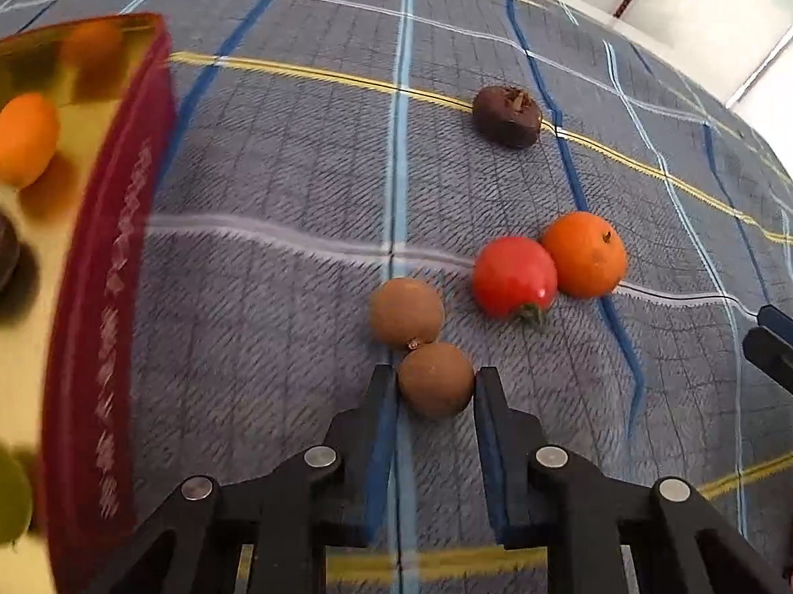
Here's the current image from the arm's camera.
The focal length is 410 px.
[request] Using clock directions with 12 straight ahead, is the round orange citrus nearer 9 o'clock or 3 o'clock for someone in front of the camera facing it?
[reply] 9 o'clock.
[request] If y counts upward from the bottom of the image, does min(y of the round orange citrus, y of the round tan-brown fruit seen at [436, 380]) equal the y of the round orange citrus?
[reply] No.
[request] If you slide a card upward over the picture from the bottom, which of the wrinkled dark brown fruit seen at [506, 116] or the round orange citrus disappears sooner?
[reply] The round orange citrus.
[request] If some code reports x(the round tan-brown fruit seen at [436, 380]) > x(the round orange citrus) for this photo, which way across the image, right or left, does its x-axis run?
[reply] Left.
